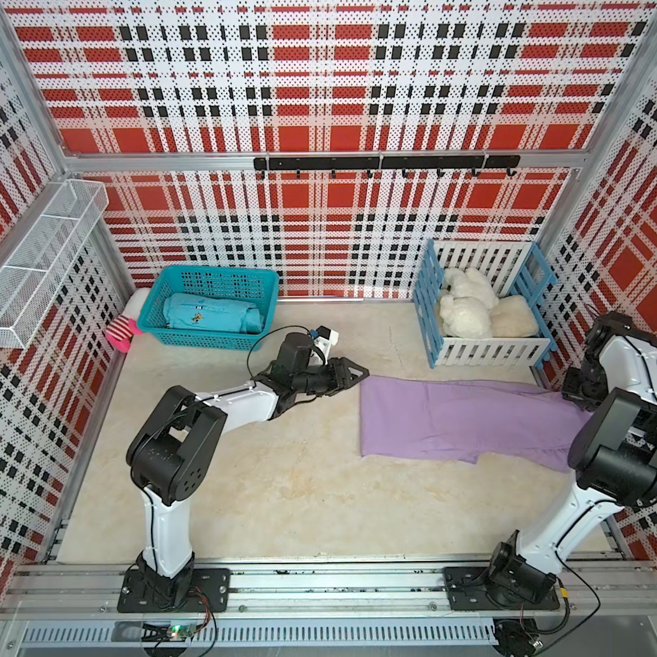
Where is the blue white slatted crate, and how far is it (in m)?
(521, 269), 1.152 m
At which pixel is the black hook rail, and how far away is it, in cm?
(477, 162), 90.4 cm
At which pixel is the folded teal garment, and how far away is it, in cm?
(220, 312), 109.4 cm
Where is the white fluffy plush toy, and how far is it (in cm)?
(469, 299), 101.8 cm
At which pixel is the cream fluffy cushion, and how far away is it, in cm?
(512, 317), 107.6 cm
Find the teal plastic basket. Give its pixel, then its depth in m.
(219, 308), 1.097 m
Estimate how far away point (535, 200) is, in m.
1.018
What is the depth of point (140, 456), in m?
0.520
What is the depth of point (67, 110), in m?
0.844
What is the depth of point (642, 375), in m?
0.555
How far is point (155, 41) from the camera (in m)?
0.750
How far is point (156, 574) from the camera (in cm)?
63.5
